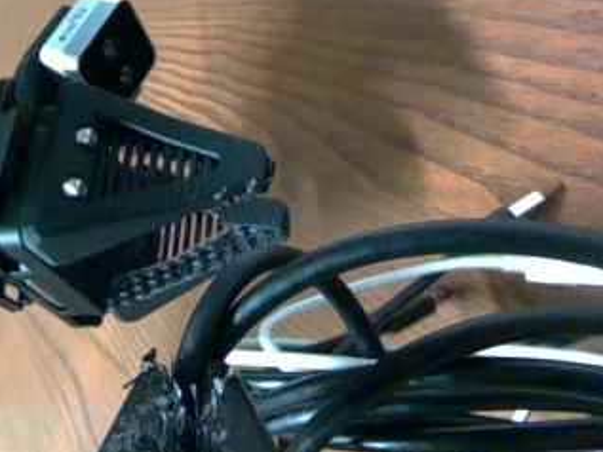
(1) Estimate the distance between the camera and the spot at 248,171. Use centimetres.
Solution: About 19.8cm.
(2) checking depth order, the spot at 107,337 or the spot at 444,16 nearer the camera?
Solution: The spot at 444,16.
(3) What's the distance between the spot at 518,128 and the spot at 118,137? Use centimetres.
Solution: About 14.2cm.
